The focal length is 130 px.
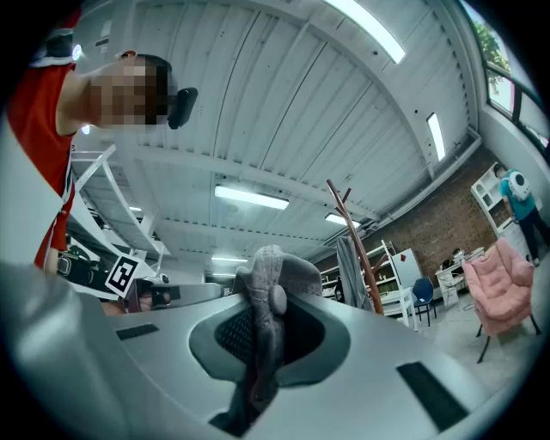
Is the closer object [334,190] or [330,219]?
[334,190]

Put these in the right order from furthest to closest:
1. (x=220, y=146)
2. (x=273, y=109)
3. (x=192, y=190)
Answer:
(x=192, y=190), (x=220, y=146), (x=273, y=109)

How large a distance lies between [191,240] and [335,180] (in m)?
4.30

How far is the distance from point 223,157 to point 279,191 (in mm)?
1155

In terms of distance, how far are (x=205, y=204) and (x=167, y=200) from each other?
0.88m

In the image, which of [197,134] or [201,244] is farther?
[201,244]

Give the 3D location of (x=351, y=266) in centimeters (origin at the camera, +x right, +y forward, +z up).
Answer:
(34.8, 52.7, -21.3)

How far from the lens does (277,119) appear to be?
1.39 m

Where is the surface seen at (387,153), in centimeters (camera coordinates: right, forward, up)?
(202.8, 178.2, 122.0)

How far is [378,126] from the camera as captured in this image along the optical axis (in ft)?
4.63

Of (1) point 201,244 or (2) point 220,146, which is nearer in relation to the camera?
(2) point 220,146

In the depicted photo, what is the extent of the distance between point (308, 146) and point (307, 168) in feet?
1.26

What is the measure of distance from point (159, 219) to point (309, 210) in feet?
12.11

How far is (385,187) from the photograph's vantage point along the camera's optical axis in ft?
8.25

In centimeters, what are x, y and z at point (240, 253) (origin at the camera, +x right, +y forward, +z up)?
(-135.0, 476.8, -128.2)

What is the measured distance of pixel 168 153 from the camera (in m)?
1.42

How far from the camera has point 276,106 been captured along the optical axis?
4.126 feet

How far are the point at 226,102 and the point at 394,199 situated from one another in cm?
435.4

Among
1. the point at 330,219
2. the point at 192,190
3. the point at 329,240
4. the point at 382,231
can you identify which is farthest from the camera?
the point at 329,240

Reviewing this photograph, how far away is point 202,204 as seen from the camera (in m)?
2.52

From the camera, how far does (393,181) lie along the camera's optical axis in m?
2.35

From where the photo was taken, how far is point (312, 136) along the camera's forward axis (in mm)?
1607

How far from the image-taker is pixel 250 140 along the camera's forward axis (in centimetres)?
158.4
